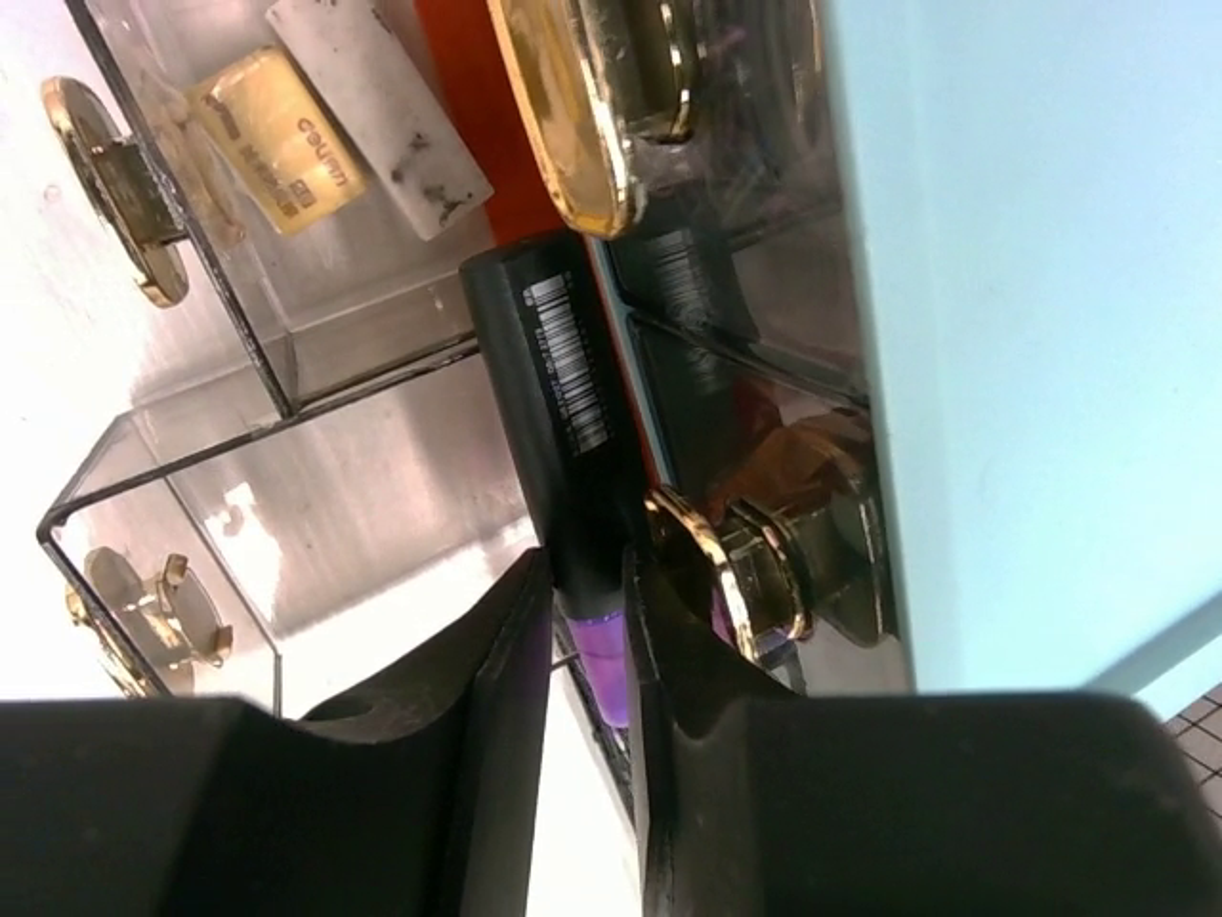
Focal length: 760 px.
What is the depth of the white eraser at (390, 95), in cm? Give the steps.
True size ~ 2.0 cm
Edge pixels: (344, 128), (421, 74)
Apparent size = sqrt((421 - 344)**2 + (128 - 74)**2) = 94 px
Depth = focal length * true size / apparent size = 760 * 2.0 / 94 = 16.2 cm
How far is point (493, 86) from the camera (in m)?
0.176
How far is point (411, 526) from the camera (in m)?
0.218
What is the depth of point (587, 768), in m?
0.279
